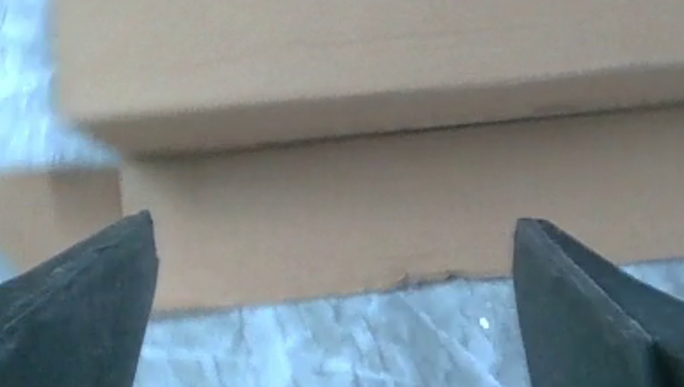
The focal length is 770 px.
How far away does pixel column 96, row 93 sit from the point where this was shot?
23.2 cm

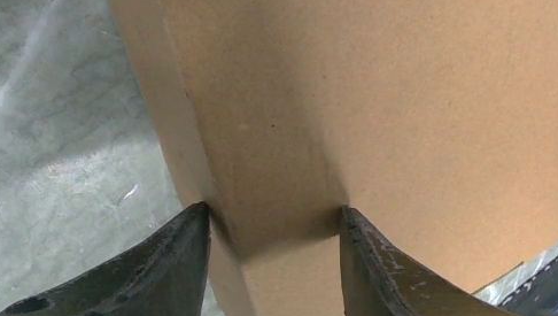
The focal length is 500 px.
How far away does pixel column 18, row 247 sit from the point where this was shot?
17.0 cm

